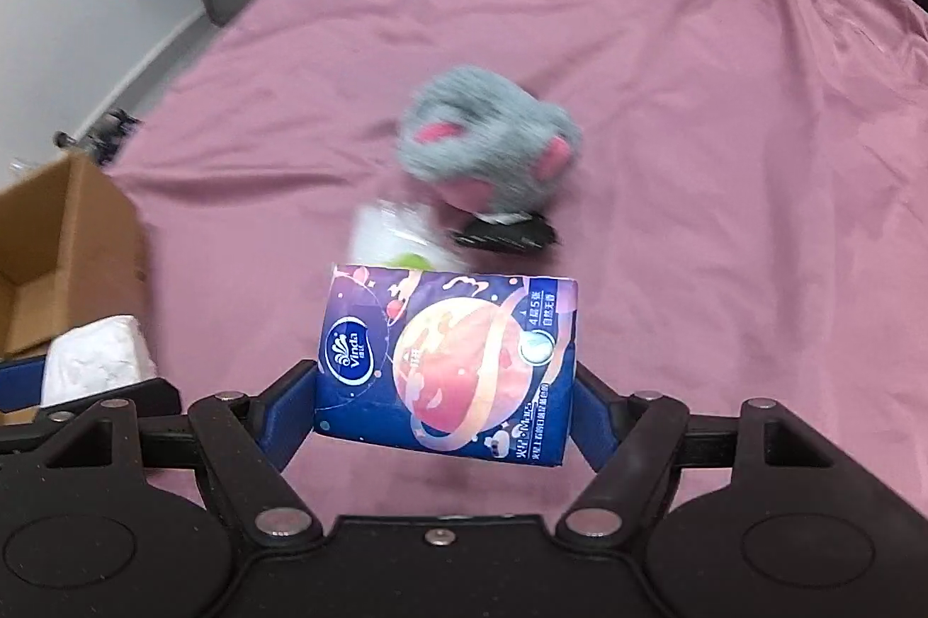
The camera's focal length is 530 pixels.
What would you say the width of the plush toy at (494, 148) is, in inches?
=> about 3.6 inches
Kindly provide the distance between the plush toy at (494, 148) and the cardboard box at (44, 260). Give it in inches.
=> about 14.3 inches
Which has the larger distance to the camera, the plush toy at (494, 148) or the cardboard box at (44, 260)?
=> the cardboard box
